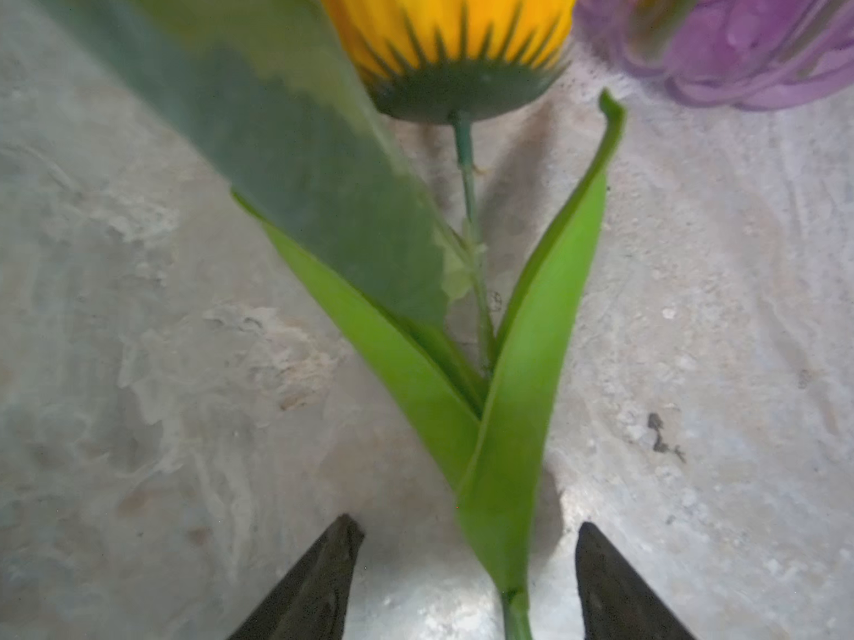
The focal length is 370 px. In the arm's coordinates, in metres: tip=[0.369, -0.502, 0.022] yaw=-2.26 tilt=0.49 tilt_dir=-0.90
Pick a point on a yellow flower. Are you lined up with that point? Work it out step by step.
Yellow flower: pixel (452, 32)
Spot straight below the gripper: (466, 530)
Error right in the image ≈ -0.005 m
Error up in the image ≈ 0.091 m
Image right, in the arm's axes = (cos(yaw), sin(yaw)) = (cos(-2.26), sin(-2.26)) = (-0.636, -0.772)
Image up, in the arm's axes = (-sin(yaw), cos(yaw)) = (0.772, -0.636)
Move = error right × image right + error up × image up = -0.005 × (-0.636, -0.772) + 0.091 × (0.772, -0.636) = (0.073, -0.054) m
Target = tip + move = (0.369, -0.502) + (0.073, -0.054) = (0.442, -0.556) m
Distance to move = √(0.073² + (-0.054)²) = 0.091 m
Lined up (within 0.02 m)? 0.091 ≥ 0.02, so no
